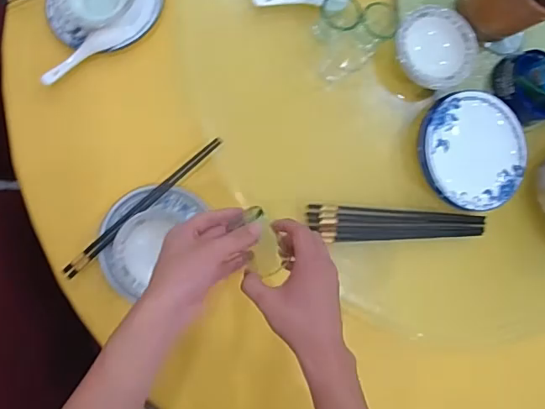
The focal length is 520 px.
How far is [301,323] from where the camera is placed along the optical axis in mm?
478

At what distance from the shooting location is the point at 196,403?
2.206 feet

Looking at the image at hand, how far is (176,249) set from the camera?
1.665 feet

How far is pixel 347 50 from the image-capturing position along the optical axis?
0.659 m

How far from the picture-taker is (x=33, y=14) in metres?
0.638

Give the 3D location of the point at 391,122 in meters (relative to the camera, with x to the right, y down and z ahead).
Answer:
(0.164, -0.113, 0.697)

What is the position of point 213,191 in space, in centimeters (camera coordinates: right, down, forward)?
(-7.5, -1.6, 66.2)

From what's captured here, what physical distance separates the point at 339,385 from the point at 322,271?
115 mm

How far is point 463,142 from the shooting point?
2.210 ft

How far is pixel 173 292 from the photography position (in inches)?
18.62

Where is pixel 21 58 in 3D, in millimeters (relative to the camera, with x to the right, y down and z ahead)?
(-340, -208, 637)

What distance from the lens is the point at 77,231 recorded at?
2.099 ft

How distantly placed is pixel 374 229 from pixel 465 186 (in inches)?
5.52

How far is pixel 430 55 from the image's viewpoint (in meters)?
0.648
